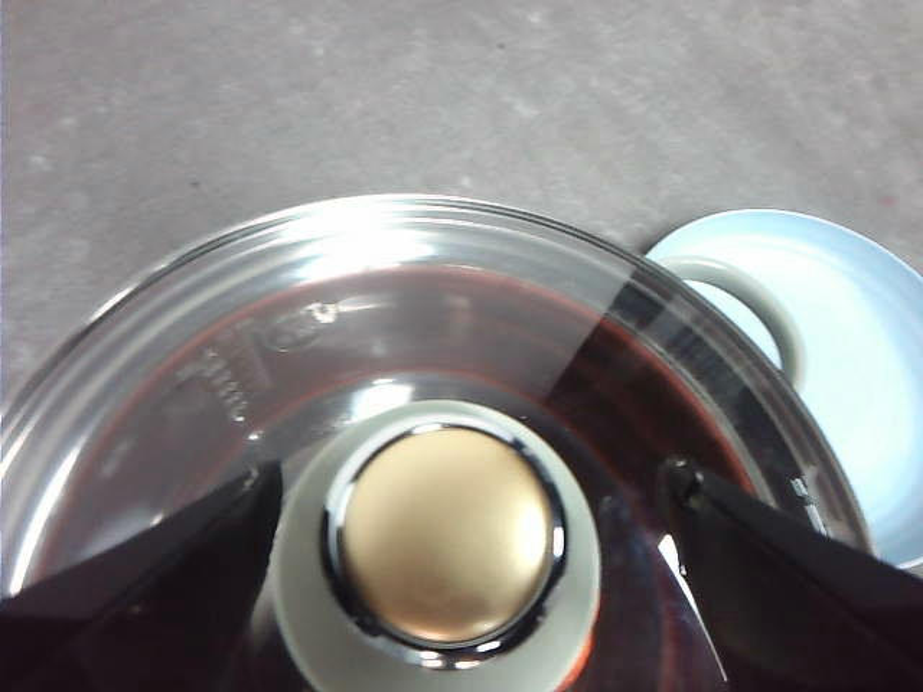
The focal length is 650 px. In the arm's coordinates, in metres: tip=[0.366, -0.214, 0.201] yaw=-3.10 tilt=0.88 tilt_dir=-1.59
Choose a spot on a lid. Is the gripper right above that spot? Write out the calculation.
Lid: at (341, 330)
Going straight down, the gripper lands at: (471, 479)
Error right in the image ≈ -0.042 m
Error up in the image ≈ 0.079 m
Image right, in the arm's axes = (cos(yaw), sin(yaw)) = (cos(-3.10), sin(-3.10)) = (-0.999, -0.042)
Image up, in the arm's axes = (-sin(yaw), cos(yaw)) = (0.042, -0.999)
Move = error right × image right + error up × image up = -0.042 × (-0.999, -0.042) + 0.079 × (0.042, -0.999) = (0.045, -0.077) m
New position = tip + move = (0.366, -0.214) + (0.045, -0.077) = (0.411, -0.291) m
Length of the move = √(0.045² + (-0.077)²) = 0.089 m
Lined up (within 0.02 m)? 0.089 ≥ 0.02, so no
